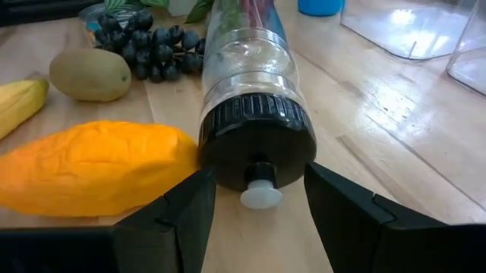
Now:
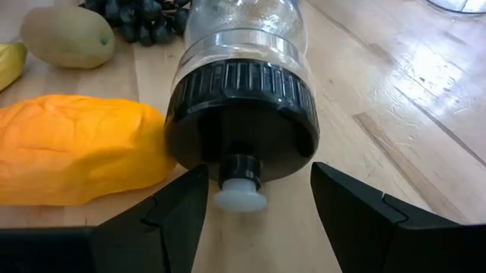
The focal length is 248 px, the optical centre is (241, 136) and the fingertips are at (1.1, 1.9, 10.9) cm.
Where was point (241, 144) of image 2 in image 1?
[261, 154]
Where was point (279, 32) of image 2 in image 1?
[278, 72]
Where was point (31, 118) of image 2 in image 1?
[90, 139]
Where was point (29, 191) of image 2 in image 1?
[85, 199]
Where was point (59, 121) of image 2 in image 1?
[115, 140]
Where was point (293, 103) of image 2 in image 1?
[297, 122]
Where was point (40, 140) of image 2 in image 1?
[101, 155]
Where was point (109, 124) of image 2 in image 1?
[155, 143]
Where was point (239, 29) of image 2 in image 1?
[249, 72]
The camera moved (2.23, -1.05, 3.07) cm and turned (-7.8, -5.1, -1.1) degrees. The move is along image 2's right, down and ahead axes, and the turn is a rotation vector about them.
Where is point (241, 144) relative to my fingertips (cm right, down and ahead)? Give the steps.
In image 1: (261, 154)
Lens distortion: small
With the camera's turn undone = (261, 154) rotated by (7.8, 5.1, 1.1) degrees = (283, 121)
Shift in x = 283 - 241 = 42 px
Pixels from centre = 283 - 241 = 42 px
Depth = (focal length * move right - pixels from centre * move ahead) / shift = (248 * 2.23 - 42 * 3.07) / 42 = (553.04 - 128.94) / 42 = 424.1 / 42 = 10.1 cm
Right of the camera = (x - centre x) * depth / focal length = (241 - 241) * 10.1 / 248 = 0.0 cm
Down from the camera = (y - centre y) * depth / focal length = (144 - 136) * 10.1 / 248 = 0.3 cm
Offset = (right, down, depth) - fingertips = (0.0, 0.3, 10.1) - (1.1, 1.9, 10.9) = (-1.1, -1.6, -0.8) cm
Is that point where the fingertips would close? maybe
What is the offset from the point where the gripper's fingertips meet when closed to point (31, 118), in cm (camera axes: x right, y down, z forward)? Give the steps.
In image 1: (90, 139)
Lens distortion: small
With the camera's turn undone = (90, 139) rotated by (7.8, 5.1, 1.1) degrees = (118, 103)
Shift in x = 118 - 31 = 87 px
Pixels from centre = 118 - 241 = -123 px
Depth = (focal length * move right - pixels from centre * move ahead) / shift = (248 * 2.23 - (-123) * 3.07) / 87 = (553.04 - (-377.61)) / 87 = 930.65 / 87 = 10.7 cm
Right of the camera = (x - centre x) * depth / focal length = (31 - 241) * 10.7 / 248 = -9.1 cm
Down from the camera = (y - centre y) * depth / focal length = (118 - 136) * 10.7 / 248 = -0.8 cm
Offset = (right, down, depth) - fingertips = (-9.1, -0.8, 10.7) - (1.1, 1.9, 10.9) = (-10.2, -2.7, -0.2) cm
Is that point where the fingertips would close? no
